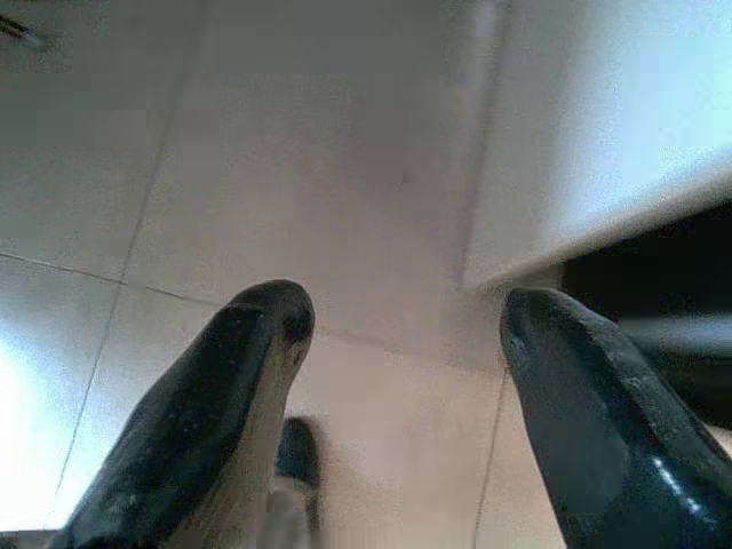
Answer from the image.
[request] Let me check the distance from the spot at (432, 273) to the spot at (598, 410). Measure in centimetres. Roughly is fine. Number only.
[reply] 65
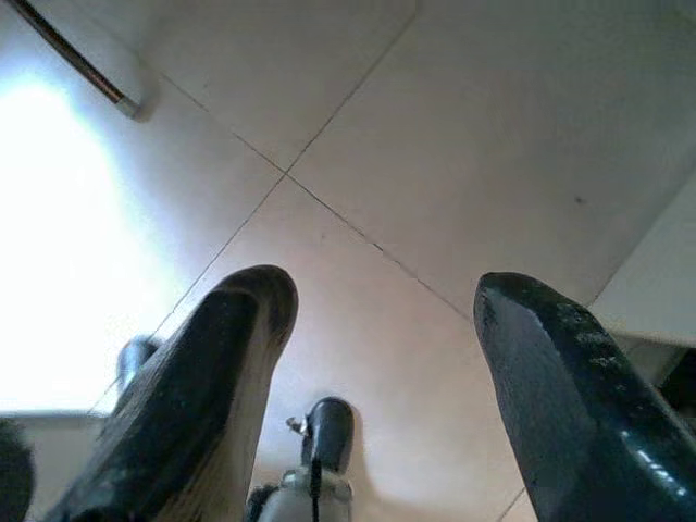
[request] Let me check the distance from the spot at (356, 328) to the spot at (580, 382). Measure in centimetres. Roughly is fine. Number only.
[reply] 62
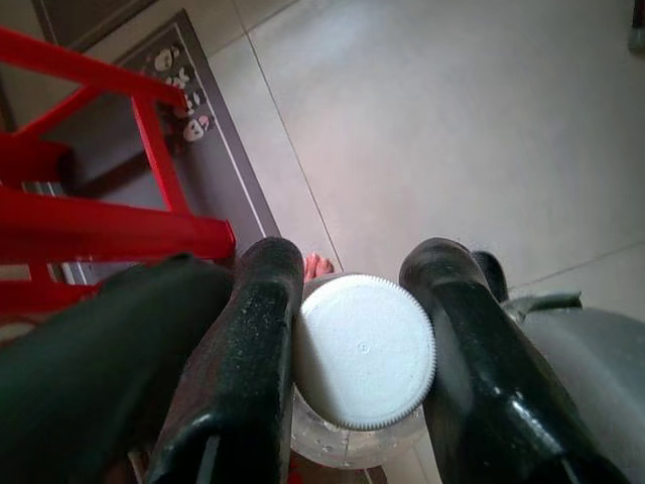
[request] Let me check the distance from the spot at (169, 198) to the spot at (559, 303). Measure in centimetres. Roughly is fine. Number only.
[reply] 60
